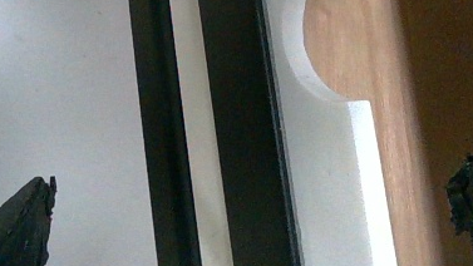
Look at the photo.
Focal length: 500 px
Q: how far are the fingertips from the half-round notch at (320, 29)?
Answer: It's 5.5 in.
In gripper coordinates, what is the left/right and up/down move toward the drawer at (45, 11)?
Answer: The sideways and vertical offset from the gripper's axis to the drawer at (45, 11) is 3.8 in left and 1.9 in down.
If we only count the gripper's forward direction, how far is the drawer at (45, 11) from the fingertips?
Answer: That'd be 7.6 in.
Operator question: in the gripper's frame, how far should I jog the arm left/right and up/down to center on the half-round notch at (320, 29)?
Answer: The gripper should go 1.9 in right and 1.1 in down.
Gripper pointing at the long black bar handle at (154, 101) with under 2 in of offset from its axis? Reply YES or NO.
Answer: YES
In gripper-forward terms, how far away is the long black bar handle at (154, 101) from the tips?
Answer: Looks like 1.5 in.
